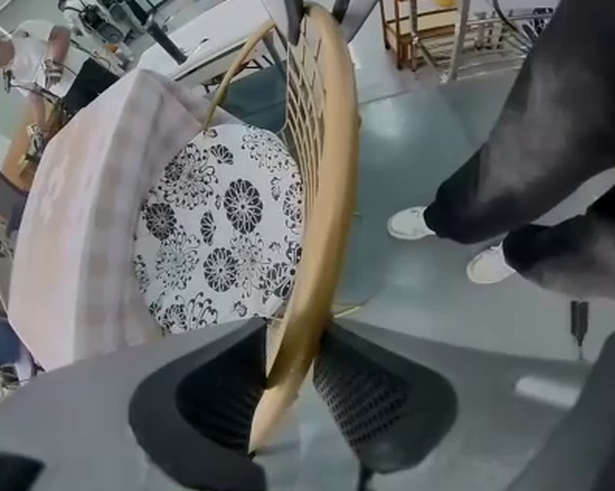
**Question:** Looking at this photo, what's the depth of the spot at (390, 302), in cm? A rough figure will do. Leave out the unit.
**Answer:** 76

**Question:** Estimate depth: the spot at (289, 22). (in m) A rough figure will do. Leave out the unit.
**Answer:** 0.11

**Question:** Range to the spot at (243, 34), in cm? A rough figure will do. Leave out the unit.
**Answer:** 54

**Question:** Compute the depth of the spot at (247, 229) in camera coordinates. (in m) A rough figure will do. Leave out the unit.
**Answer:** 0.39

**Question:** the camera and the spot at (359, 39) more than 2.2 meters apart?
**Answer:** no

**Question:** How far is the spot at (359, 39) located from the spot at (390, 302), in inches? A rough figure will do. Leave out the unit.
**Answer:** 71

